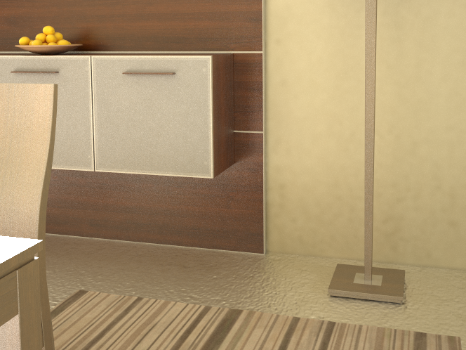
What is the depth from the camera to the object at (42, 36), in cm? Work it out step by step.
Opposite edges: (18, 42), (70, 42)
Real span parallel to the image plane: about 27.1 cm
Span in the image = 70 - 18 = 52 px
Focal length: about 620 px
Depth = focal length * real span / span in the image = 620 * 27.1 / 52 = 323.1 cm
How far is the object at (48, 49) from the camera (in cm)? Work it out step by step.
Opposite edges: (15, 46), (81, 45)
Real span parallel to the image plane: about 34.9 cm
Span in the image = sqrt((81 - 15)^2 + (46 - 45)^2) = 66 px
Depth = focal length * real span / span in the image = 620 * 34.9 / 66 = 327.8 cm
